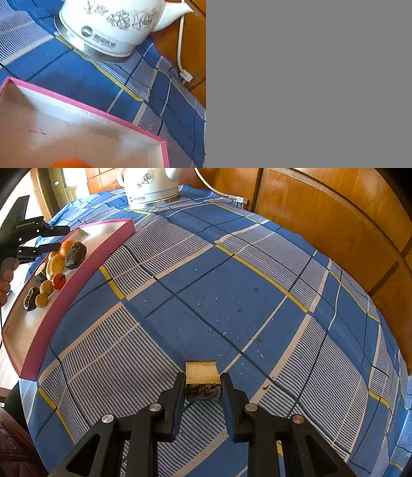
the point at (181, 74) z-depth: 44.8 centimeters
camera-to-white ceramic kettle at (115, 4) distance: 25.4 centimeters
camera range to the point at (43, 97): 17.4 centimeters
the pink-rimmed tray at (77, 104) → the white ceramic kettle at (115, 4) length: 15.4 centimeters
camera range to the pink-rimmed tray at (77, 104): 18.2 centimeters
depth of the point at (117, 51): 31.2 centimeters
